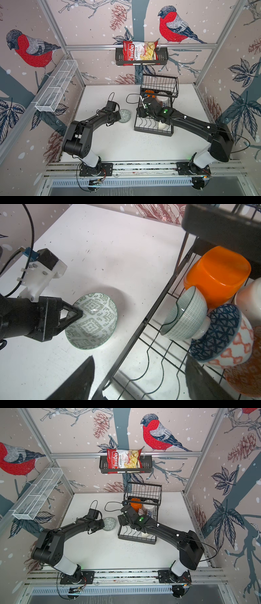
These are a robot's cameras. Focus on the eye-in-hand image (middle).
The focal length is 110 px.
[request] In the wrist cam view, is the white screwed bracket at [38, 281] up or down from where the gripper points, and by how much in cm?
[reply] 2.3 cm up.
[request] Please say distance from gripper finger tip until the green-patterned bowl at [92, 321]. In cm, please.
[reply] 23.1 cm.
[request] Relative to the gripper, how far over to the left or right is the white screwed bracket at [38, 281] in cm?
[reply] 17.0 cm left.
[request] Looking down the gripper's axis, how far ahead of the tips is the white screwed bracket at [38, 281] in cm?
[reply] 12.2 cm.
